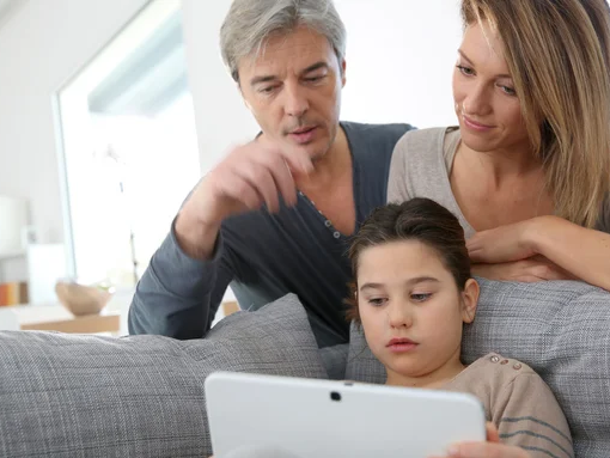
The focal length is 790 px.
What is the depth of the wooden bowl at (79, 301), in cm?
379.9
